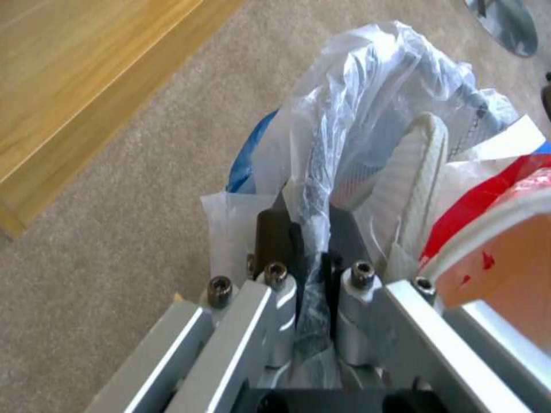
1. For the log: distance between pixel (x=487, y=126) and pixel (x=376, y=366)? [m] A rough figure will do.
Roughly 0.14 m
2. Is pixel (x=485, y=342) nearer to the point the photo was taken from than pixel (x=487, y=126)? (yes/no)
Yes
3. Am I right that pixel (x=422, y=331) is closer to the camera than pixel (x=359, y=366), or not? (yes/no)
Yes
4. hey which is further back, pixel (x=376, y=366) or pixel (x=420, y=222)
Pixel (x=420, y=222)
5. What's the range from the camera to pixel (x=244, y=361)? [m] A rough figure will do.
Roughly 0.07 m
6. how far between pixel (x=485, y=342) and pixel (x=420, y=222)
[m] A rough figure will do.
Roughly 0.06 m
7. What distance separates pixel (x=359, y=366) from pixel (x=244, y=361)? [m] A rough figure will do.
Roughly 0.05 m
